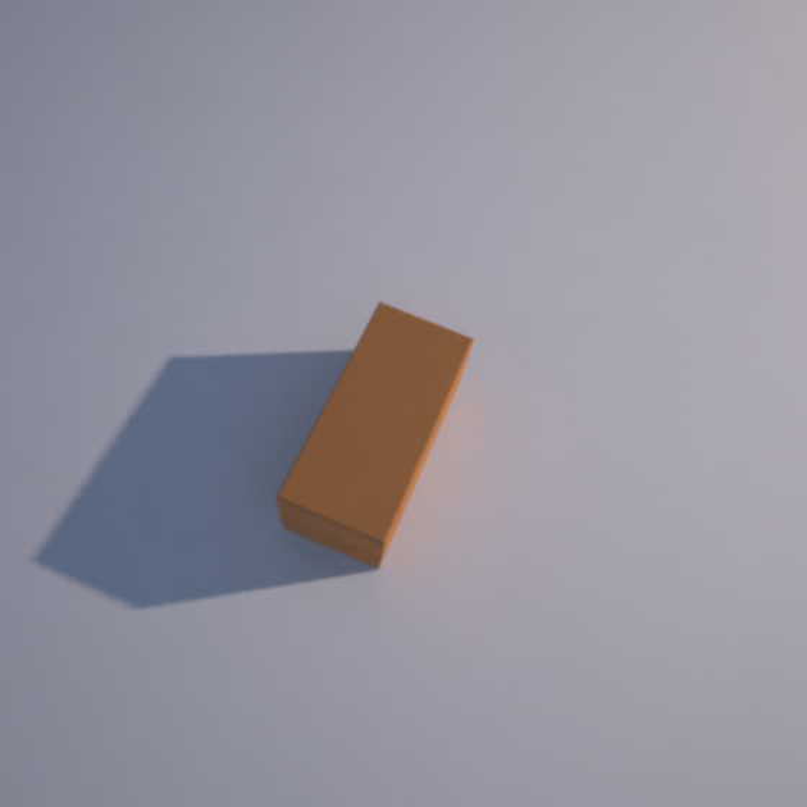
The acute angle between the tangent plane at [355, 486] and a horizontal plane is 0°.
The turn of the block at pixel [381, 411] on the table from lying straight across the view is 68°.
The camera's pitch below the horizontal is 63°.
